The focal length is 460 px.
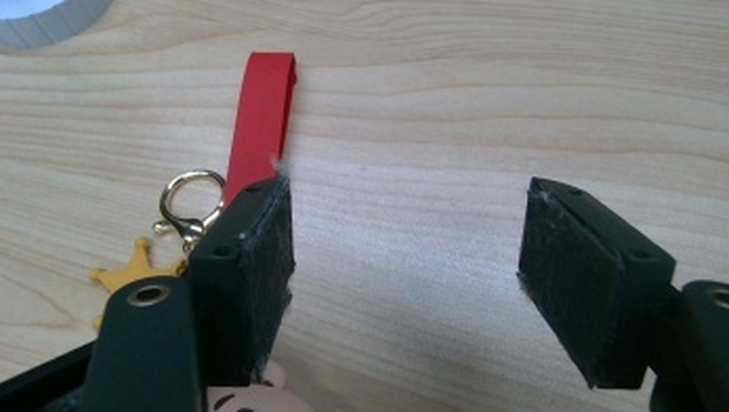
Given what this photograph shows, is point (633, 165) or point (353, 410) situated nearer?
point (353, 410)

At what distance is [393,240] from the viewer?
0.15 metres

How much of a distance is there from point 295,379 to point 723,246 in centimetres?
13.9

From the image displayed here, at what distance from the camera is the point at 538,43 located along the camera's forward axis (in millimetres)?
188

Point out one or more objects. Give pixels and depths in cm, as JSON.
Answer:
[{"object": "keychain", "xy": [261, 133], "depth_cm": 16.0}]

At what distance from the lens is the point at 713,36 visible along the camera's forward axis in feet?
0.61

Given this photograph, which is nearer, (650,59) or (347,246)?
(347,246)

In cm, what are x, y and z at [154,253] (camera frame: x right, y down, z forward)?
(-6.9, 1.5, 15.1)

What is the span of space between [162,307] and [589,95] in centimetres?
16.9

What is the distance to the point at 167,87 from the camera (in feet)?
0.61

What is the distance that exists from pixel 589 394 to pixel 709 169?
3.66 inches

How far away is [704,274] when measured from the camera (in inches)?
5.49

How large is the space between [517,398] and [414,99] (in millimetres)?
109

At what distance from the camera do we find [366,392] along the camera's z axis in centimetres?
12.8

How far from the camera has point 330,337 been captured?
0.14 metres

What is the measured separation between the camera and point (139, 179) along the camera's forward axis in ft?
0.54

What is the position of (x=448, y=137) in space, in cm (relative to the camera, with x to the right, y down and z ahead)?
(3.1, -2.5, 16.7)

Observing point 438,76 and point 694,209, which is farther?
point 438,76
